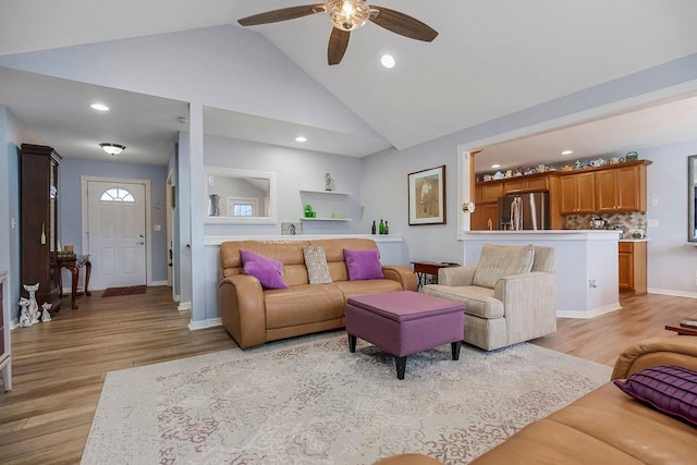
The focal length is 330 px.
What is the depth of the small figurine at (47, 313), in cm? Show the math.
Edge pixels: (46, 302), (46, 322)
Real size ≈ 23.9 cm
Size in pixels = 322 - 302 = 20 px
Depth = focal length · real size / size in pixels = 330 · 23.9 / 20 = 394.3 cm
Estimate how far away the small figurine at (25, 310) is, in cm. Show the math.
Edge pixels: (24, 297), (25, 327)
Real size ≈ 33.5 cm
Size in pixels = √((25 - 24)² + (327 - 297)²) = 30 px
Depth = focal length · real size / size in pixels = 330 · 33.5 / 30 = 368.5 cm
